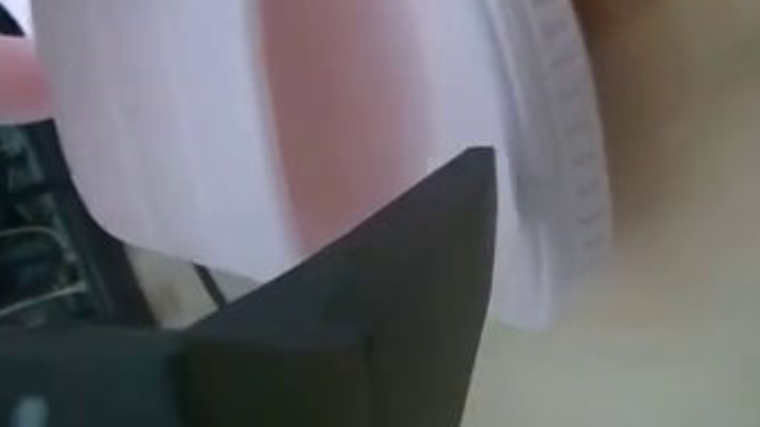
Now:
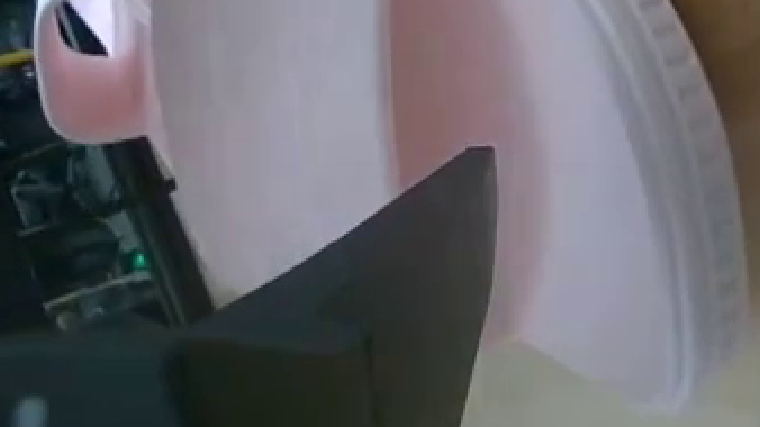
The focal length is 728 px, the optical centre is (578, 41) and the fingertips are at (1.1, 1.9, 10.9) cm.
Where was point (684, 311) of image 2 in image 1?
[542, 238]
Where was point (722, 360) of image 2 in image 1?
[582, 281]
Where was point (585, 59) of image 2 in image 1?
[458, 2]
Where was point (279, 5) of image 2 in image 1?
out of view
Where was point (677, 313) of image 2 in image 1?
[536, 240]
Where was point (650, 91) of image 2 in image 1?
[518, 36]
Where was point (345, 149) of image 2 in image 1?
[217, 102]
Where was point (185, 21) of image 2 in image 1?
out of view
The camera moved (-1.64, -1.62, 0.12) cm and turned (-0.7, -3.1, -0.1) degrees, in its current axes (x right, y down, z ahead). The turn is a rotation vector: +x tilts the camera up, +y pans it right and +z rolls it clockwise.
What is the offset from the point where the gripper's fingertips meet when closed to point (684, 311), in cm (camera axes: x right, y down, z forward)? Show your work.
In image 1: (542, 238)
Lens distortion: small
Corrected for the turn = (542, 238) rotated by (0.7, 3.1, 0.1) degrees = (581, 228)
Disparity in x = 581 − 684 = -103 px
Pixels from centre = 581 − 578 = 3 px
Depth = (focal length × move right − pixels from centre × move ahead) / disparity = (728 × (-1.64) − 3 × 0.12) / (-103) = (-1193.92 − 0.36) / (-103) = -1194.28 / (-103) = 11.6 cm
Right of the camera = (x − centre x) × depth / focal length = (684 − 578) × 11.6 / 728 = 1.7 cm
Down from the camera = (y − centre y) × depth / focal length = (311 − 41) × 11.6 / 728 = 4.3 cm
From the fingertips = (right, down, depth) − fingertips = (1.7, 4.3, 11.6) − (1.1, 1.9, 10.9) = (0.6, 2.4, 0.7) cm
Between the fingers? no
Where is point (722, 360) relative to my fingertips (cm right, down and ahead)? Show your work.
In image 1: (582, 281)
Lens distortion: small
Corrected for the turn = (582, 281) rotated by (0.7, 3.1, 0.1) degrees = (621, 272)
Disparity in x = 621 − 722 = -101 px
Pixels from centre = 621 − 578 = 43 px
Depth = (focal length × move right − pixels from centre × move ahead) / disparity = (728 × (-1.64) − 43 × 0.12) / (-101) = (-1193.92 − 5.16) / (-101) = -1199.08 / (-101) = 11.9 cm
Right of the camera = (x − centre x) × depth / focal length = (722 − 578) × 11.9 / 728 = 2.4 cm
Down from the camera = (y − centre y) × depth / focal length = (360 − 41) × 11.9 / 728 = 5.2 cm
From the fingertips = (right, down, depth) − fingertips = (2.4, 5.2, 11.9) − (1.1, 1.9, 10.9) = (1.3, 3.3, 1.0) cm
Between the fingers? no
